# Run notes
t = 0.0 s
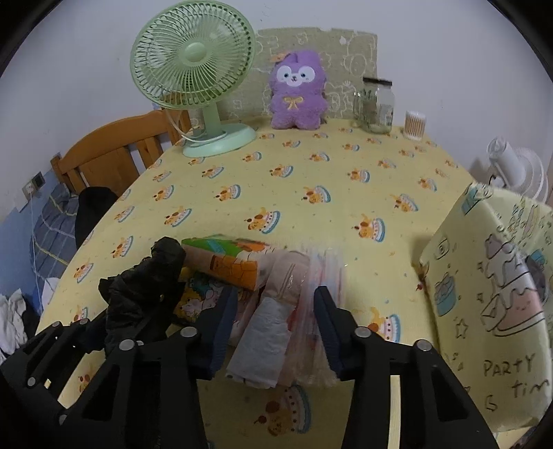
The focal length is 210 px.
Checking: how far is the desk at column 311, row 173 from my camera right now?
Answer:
about 30.3 cm
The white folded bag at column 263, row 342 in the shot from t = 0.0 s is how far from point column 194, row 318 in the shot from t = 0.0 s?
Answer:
about 5.6 cm
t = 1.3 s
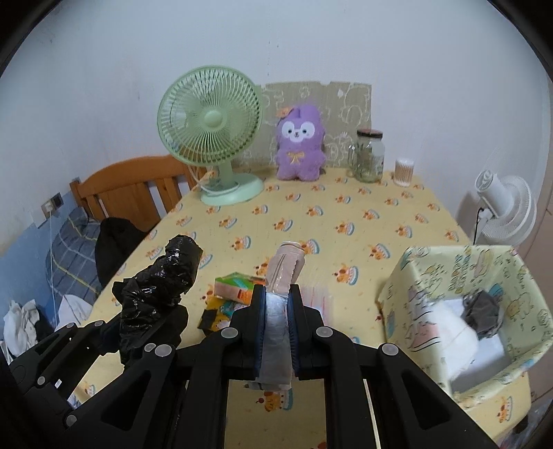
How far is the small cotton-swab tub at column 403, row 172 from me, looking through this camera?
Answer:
about 48.8 cm
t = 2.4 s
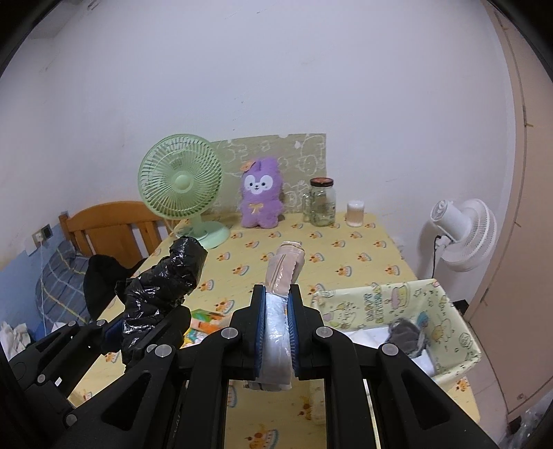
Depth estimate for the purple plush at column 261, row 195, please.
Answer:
about 63.8 cm
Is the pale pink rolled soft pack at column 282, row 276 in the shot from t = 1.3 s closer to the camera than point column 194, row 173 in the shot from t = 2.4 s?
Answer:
yes
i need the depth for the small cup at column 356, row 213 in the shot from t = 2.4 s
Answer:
about 61.9 cm
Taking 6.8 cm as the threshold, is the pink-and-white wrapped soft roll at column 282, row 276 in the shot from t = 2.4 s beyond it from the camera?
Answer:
yes
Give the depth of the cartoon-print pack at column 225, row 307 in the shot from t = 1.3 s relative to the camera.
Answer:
about 23.9 cm
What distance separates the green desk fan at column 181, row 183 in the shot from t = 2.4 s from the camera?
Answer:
about 44.6 cm
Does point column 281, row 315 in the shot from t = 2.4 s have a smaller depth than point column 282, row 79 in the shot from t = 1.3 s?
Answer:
yes
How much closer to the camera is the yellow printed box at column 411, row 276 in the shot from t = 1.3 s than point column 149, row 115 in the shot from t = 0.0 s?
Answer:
36.2 cm
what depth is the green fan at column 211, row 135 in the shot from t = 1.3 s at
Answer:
about 36.6 cm
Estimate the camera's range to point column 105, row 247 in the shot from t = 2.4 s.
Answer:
about 88.2 cm
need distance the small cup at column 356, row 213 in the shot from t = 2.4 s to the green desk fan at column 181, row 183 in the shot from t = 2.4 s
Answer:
about 49.8 cm
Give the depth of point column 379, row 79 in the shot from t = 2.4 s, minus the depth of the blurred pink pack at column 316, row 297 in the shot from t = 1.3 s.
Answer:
23.7 cm
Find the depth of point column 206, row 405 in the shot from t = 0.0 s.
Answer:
about 10.9 cm
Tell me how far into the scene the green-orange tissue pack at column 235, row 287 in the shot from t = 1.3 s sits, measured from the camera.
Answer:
about 23.9 cm
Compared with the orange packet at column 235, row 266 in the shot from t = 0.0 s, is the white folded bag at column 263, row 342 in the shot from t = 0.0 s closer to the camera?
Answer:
yes
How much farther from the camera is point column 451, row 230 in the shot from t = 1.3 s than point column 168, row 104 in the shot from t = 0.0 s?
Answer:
5.4 cm
